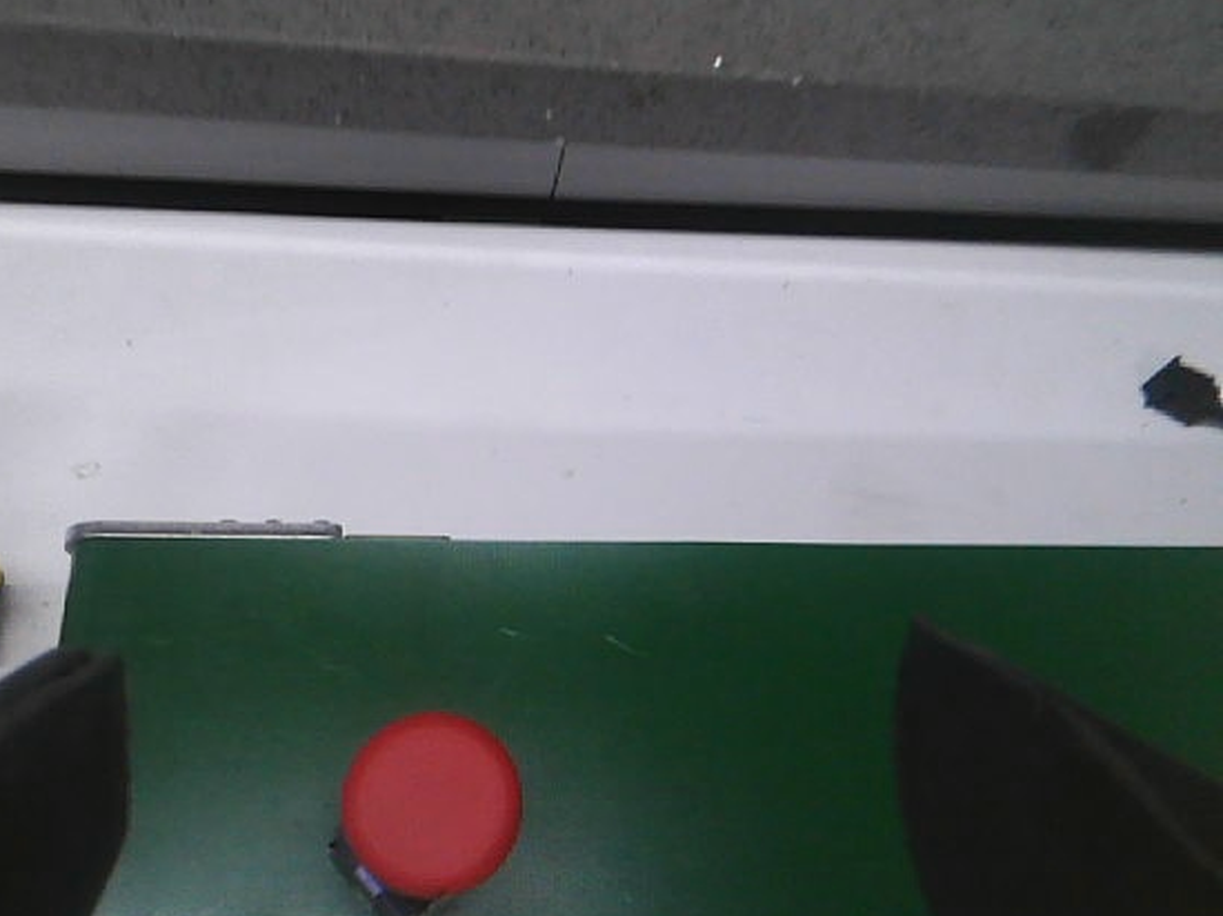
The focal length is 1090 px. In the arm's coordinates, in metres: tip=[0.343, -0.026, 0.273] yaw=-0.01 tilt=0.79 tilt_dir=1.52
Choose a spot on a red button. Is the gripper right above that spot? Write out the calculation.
Red button: at (434, 812)
Spot straight below the gripper: (461, 873)
Gap right in the picture ≈ -0.006 m
Gap up in the picture ≈ 0.012 m
Picture right, in the arm's axes = (cos(yaw), sin(yaw)) = (cos(-0.01), sin(-0.01)) = (1.000, -0.010)
Picture up, in the arm's axes = (-sin(yaw), cos(yaw)) = (0.010, 1.000)
Move = gap right × picture right + gap up × picture up = -0.006 × (1.000, -0.010) + 0.012 × (0.010, 1.000) = (-0.006, 0.012) m
Goal = tip + move = (0.343, -0.026) + (-0.006, 0.012) = (0.337, -0.014) m
Length of the move = √((-0.006)² + 0.012²) = 0.013 m
Lined up (within 0.02 m)? 0.013 < 0.02, so yes
